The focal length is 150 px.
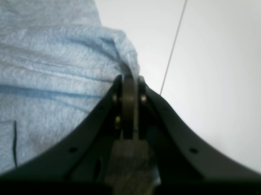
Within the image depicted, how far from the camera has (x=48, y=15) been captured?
16.7 centimetres

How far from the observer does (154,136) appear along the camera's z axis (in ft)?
0.274

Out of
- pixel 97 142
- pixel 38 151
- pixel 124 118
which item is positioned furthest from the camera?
pixel 38 151

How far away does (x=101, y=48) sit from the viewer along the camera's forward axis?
0.483ft

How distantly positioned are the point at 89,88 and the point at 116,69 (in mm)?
32

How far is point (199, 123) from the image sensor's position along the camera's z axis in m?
0.162

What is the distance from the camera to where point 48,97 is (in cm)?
15.3

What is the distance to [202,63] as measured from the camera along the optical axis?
0.169 metres

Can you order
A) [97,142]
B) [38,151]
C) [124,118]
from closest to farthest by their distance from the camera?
1. [97,142]
2. [124,118]
3. [38,151]

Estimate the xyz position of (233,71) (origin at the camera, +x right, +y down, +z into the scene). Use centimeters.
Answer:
(11.7, -2.9, 16.6)

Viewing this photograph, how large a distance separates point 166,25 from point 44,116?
0.168 metres

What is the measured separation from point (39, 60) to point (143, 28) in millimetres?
119

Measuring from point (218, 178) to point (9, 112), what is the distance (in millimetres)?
193

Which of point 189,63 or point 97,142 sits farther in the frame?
point 189,63

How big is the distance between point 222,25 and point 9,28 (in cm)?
24.3

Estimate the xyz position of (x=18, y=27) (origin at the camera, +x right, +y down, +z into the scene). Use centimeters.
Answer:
(-12.4, -7.8, 16.5)

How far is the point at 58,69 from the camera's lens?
151 mm

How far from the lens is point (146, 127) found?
0.309ft

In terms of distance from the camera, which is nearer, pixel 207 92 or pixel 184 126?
pixel 184 126

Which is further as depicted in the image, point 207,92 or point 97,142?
point 207,92

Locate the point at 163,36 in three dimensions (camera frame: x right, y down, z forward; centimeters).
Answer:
(3.9, -7.2, 17.5)

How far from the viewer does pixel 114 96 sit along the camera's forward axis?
94 millimetres

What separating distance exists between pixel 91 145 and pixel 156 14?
0.174 m
